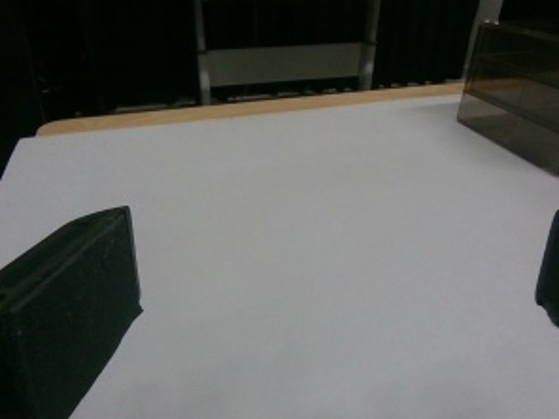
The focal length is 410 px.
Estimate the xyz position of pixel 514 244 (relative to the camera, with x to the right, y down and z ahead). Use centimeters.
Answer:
(15.4, 2.3, 26.0)

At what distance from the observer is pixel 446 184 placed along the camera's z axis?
32.6 cm

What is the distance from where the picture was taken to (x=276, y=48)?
1.911 m

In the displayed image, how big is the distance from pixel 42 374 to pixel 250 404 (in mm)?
125

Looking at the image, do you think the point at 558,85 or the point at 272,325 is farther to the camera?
the point at 558,85

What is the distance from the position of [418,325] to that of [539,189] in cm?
19.4

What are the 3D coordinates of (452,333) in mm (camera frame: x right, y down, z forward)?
(87, 62, 201)

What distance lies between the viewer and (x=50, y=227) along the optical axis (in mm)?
278

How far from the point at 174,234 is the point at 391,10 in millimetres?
2128

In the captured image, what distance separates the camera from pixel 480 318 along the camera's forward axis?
0.209m

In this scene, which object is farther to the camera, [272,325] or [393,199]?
[393,199]

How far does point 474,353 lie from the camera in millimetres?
190

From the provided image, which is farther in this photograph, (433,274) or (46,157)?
(46,157)

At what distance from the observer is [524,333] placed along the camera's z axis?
0.200 metres

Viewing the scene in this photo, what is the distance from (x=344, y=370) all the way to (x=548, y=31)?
13.37 inches

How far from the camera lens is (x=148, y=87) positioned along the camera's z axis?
6.224 ft

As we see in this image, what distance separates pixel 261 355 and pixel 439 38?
7.920 ft

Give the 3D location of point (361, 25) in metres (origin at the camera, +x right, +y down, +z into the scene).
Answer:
(0.396, -0.886, 1.948)

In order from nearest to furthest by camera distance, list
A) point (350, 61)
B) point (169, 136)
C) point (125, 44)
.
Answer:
point (169, 136) < point (125, 44) < point (350, 61)

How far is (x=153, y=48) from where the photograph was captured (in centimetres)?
181.7

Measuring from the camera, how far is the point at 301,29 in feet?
6.272

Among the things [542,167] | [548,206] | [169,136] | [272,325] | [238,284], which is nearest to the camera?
[272,325]

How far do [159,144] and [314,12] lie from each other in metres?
1.748
